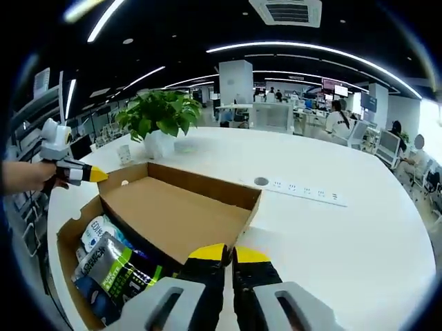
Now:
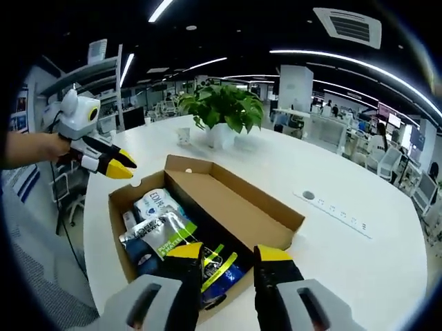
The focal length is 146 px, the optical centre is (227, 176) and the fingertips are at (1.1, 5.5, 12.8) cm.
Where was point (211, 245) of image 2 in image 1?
[146, 270]
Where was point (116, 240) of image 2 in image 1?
[68, 281]
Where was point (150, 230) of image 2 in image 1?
[93, 264]
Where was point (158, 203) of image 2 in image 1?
[98, 232]
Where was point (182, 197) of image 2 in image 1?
[118, 220]
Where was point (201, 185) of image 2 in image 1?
[138, 192]
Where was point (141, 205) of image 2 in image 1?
[84, 238]
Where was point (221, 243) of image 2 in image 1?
[158, 264]
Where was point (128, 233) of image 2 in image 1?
[77, 271]
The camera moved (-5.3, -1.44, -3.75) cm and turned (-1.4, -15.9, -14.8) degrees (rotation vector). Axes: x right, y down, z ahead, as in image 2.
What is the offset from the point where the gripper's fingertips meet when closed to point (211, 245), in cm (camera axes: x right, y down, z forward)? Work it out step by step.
In image 1: (146, 270)
Lens distortion: too large to triangulate
Estimated depth ≈ 18.7 cm
Right of the camera ≈ -2.2 cm
Down from the camera ≈ 9.6 cm
Offset = (right, down, depth) - fingertips = (-2.2, 9.6, 18.7) - (1.1, 5.5, 12.8) = (-3.3, 4.1, 5.9) cm
Between the fingers? no
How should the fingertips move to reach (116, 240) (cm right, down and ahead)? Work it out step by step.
In image 1: (68, 281)
Lens distortion: too large to triangulate
Estimated depth ≈ 15.9 cm
Right of the camera ≈ -17.0 cm
Down from the camera ≈ 9.7 cm
Offset = (right, down, depth) - fingertips = (-17.0, 9.7, 15.9) - (1.1, 5.5, 12.8) = (-18.1, 4.2, 3.1) cm
Between the fingers? no
